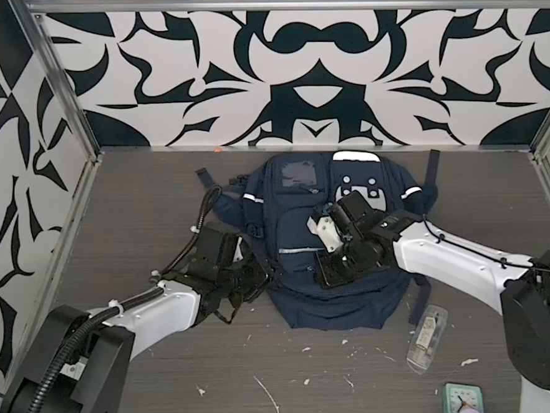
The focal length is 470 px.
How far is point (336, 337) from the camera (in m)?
0.918
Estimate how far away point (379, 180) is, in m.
1.078
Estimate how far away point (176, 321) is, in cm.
62.8
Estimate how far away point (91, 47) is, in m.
1.052
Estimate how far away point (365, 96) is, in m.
1.170
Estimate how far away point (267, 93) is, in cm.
116.1
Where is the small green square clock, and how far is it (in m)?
(458, 397), 0.828 m
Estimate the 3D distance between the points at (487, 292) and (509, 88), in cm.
77.7
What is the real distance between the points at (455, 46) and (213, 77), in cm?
55.9
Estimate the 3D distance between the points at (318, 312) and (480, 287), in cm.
38.3
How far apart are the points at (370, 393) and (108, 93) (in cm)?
89.9
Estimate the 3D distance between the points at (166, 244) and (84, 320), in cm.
24.6
